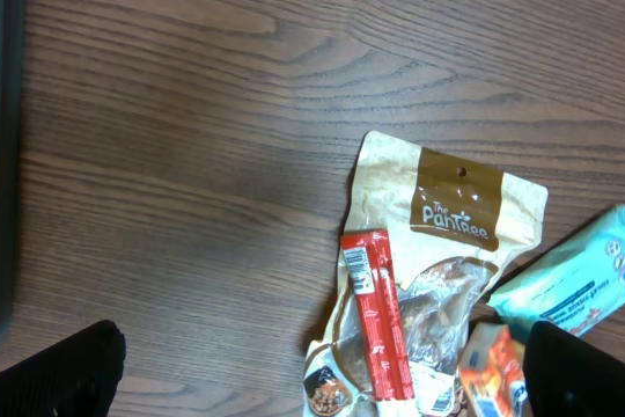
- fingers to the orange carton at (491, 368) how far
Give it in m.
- 0.261 m
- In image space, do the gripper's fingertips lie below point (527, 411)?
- nope
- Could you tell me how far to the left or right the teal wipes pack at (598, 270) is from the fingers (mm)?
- right: 221 mm
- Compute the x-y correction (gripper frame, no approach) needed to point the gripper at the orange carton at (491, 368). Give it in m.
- right: 0.137 m, down: 0.172 m
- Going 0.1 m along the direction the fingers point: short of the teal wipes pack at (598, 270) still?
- yep
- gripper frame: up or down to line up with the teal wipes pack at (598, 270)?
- down
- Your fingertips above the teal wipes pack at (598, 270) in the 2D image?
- nope
